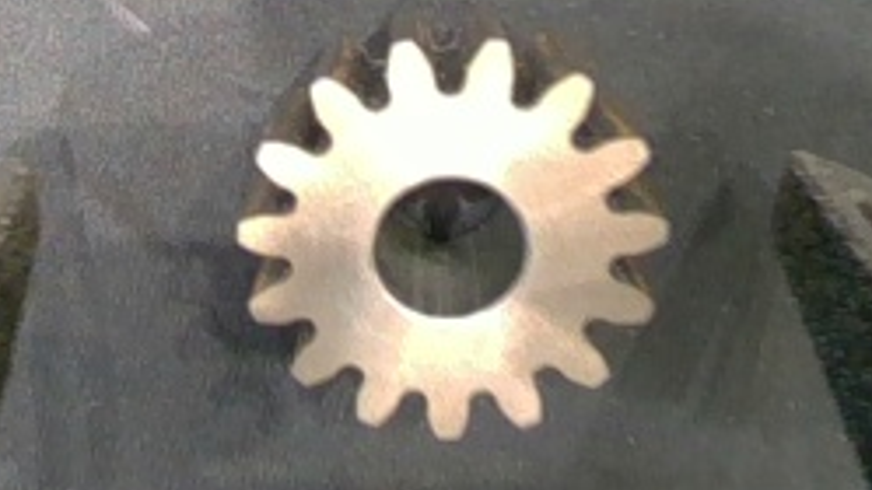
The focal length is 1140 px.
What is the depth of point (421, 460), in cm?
15.1
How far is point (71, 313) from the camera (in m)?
0.147
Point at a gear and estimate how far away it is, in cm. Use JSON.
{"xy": [446, 155], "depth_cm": 11.1}
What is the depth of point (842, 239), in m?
0.106
